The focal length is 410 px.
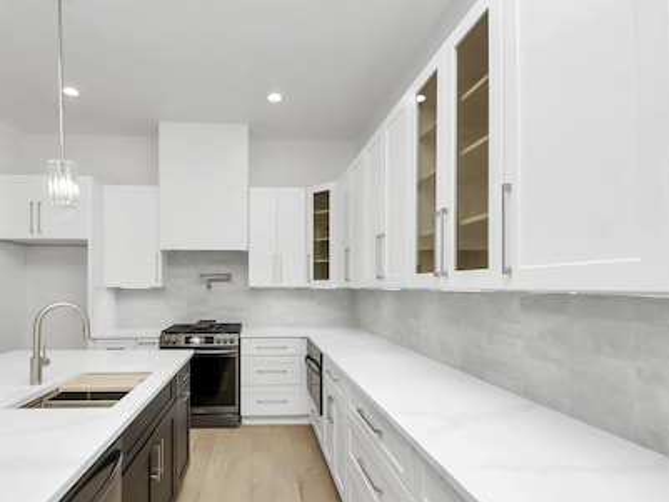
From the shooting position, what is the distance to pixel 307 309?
4.38 metres

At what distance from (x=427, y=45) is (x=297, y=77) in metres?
0.93

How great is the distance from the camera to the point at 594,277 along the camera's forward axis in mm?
993

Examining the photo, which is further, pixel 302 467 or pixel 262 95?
pixel 262 95

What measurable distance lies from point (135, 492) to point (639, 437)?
1665 mm

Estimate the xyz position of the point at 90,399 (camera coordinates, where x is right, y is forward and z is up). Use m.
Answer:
(-1.15, 1.73, -0.70)

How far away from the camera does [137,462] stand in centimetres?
147

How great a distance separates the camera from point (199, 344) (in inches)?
138

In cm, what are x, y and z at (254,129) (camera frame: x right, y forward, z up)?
(-84, 413, 121)

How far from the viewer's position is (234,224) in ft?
12.7

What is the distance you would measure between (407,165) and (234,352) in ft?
7.75

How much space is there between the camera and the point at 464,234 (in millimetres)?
1589

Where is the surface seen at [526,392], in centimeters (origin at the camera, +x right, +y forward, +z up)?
(72, 172, -56)

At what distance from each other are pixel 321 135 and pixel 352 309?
1871 millimetres

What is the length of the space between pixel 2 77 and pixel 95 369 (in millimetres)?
2464

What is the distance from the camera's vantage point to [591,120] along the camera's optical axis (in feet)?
3.34

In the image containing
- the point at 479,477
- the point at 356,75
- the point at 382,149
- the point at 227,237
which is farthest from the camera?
the point at 227,237

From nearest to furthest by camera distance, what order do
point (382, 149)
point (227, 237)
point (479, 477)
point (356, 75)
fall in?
1. point (479, 477)
2. point (382, 149)
3. point (356, 75)
4. point (227, 237)

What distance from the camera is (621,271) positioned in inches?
36.4

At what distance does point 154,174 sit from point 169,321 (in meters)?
1.57

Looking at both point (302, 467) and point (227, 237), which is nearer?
point (302, 467)

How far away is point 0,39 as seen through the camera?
7.74 ft

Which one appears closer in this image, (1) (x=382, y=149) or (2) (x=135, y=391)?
(2) (x=135, y=391)
